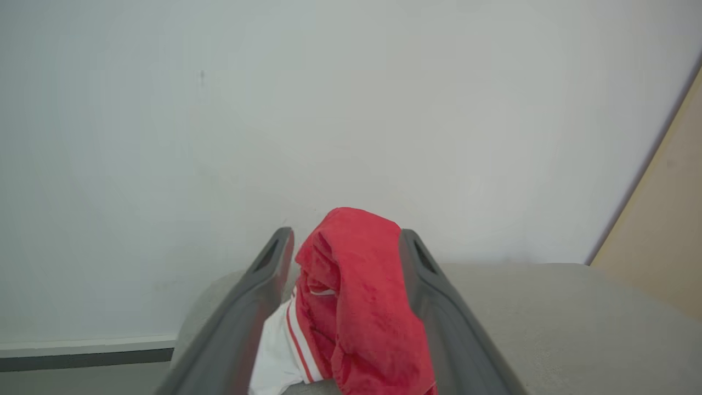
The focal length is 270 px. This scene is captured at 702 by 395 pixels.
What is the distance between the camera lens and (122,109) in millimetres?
388

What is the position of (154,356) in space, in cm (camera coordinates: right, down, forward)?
(-42.7, 30.2, 57.4)

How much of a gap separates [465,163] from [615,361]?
0.432 metres

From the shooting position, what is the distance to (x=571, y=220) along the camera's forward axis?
0.836 metres

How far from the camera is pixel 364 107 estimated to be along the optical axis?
19.55 inches

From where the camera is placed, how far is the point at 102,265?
46.8 cm

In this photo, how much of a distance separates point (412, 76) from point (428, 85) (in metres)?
0.039

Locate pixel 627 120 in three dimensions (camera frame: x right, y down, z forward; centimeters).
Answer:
(80.0, -28.3, 72.2)

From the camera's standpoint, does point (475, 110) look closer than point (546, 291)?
No

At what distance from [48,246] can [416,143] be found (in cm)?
69.0

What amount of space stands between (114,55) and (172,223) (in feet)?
0.872

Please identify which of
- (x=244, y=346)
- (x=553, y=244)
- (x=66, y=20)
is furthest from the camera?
(x=553, y=244)

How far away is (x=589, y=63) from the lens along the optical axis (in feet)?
1.939

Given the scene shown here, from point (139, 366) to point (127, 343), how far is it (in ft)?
0.220

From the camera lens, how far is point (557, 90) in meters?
0.594

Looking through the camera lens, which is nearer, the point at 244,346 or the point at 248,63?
the point at 244,346

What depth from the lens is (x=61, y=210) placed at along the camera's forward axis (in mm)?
414

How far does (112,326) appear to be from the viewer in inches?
20.57

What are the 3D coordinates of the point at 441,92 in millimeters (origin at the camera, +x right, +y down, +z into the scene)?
(183, -251, 527)

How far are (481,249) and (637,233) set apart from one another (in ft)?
1.620

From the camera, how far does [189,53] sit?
1.269 ft

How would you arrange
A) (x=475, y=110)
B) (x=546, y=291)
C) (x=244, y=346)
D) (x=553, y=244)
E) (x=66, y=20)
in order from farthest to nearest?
(x=553, y=244), (x=475, y=110), (x=546, y=291), (x=66, y=20), (x=244, y=346)
